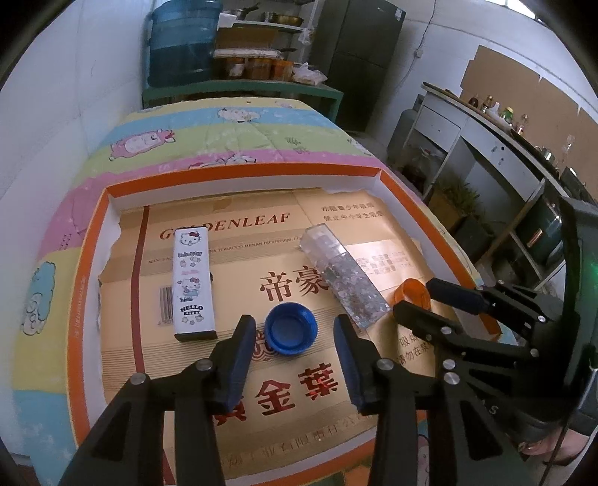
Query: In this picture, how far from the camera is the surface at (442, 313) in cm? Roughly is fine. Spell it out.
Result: Seventeen centimetres.
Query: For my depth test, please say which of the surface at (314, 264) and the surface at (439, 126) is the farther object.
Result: The surface at (439, 126).
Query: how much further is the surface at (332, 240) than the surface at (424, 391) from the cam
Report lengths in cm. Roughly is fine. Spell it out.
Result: Ten centimetres.
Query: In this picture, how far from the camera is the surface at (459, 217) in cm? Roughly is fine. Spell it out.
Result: Ninety-seven centimetres.
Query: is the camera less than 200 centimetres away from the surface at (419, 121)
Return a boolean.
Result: True
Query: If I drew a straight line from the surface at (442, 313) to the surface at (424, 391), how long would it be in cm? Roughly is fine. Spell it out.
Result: Fourteen centimetres.
